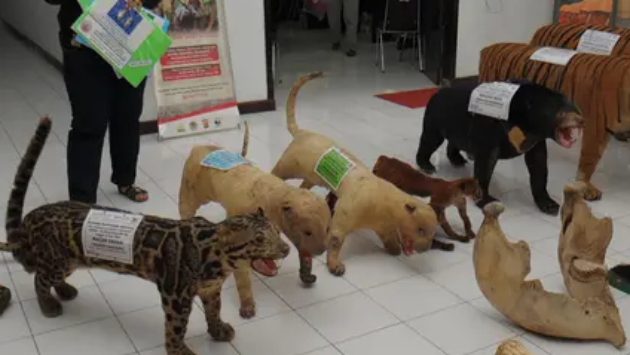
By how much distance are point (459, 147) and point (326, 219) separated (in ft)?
4.54

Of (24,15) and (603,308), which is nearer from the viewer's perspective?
(603,308)

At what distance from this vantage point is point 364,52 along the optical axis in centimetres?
866

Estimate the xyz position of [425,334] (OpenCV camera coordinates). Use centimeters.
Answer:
(42, 60, 259)

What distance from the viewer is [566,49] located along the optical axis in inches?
173

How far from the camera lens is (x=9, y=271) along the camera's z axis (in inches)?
125

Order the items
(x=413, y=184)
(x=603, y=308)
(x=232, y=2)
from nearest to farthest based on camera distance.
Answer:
(x=603, y=308) < (x=413, y=184) < (x=232, y=2)

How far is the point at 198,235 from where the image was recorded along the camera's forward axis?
229 cm

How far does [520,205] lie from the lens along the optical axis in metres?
3.84

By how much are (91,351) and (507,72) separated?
9.72ft

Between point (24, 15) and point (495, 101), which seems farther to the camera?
point (24, 15)

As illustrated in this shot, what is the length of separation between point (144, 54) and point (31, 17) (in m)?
6.23

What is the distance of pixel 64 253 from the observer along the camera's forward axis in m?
2.52

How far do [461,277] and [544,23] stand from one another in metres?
4.75

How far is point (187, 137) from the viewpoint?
5.29 meters

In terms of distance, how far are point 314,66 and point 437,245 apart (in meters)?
4.87

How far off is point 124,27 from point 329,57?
199 inches

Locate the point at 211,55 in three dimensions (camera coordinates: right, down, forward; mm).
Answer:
(-784, -936, 5439)

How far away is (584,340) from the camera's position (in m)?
2.47

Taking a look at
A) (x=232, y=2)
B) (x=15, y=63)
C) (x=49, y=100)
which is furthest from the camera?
(x=15, y=63)

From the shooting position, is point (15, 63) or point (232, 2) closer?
point (232, 2)

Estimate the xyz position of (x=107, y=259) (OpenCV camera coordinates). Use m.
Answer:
(-0.70, 0.28, 2.43)

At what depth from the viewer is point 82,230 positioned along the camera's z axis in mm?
2453
